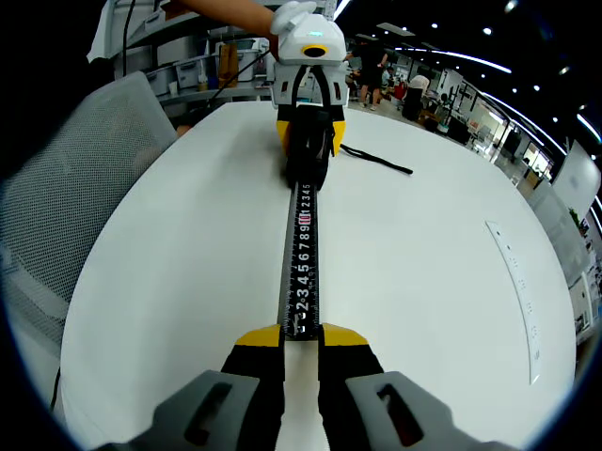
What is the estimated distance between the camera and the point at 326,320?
137mm

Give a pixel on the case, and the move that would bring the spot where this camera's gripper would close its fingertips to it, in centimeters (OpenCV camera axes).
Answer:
(308,150), offset (0.3, -14.8, 7.6)

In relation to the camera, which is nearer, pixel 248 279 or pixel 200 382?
pixel 200 382

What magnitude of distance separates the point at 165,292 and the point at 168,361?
59mm

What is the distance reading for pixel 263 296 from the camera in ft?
0.474

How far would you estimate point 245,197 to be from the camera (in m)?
0.212

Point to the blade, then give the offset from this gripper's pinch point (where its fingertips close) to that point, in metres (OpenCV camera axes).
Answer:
(303, 267), offset (-0.004, -0.034, 0.027)

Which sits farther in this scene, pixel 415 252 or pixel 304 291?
pixel 415 252

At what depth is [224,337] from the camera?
120 mm

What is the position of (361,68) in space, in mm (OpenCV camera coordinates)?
(1330, -3700, 3224)

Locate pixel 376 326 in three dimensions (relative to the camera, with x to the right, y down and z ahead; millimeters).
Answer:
(58, 75, 135)

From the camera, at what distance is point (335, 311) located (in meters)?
0.142

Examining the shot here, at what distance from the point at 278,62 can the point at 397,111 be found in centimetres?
483.7

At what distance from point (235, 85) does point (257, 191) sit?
1.054 metres

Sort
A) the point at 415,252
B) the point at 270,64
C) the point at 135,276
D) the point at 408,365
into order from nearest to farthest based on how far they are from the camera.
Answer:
the point at 408,365, the point at 135,276, the point at 415,252, the point at 270,64

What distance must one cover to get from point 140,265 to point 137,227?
5.5cm

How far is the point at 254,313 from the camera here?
0.135 meters

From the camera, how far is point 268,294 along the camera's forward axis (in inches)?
5.75

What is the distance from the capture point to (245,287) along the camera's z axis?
0.485ft
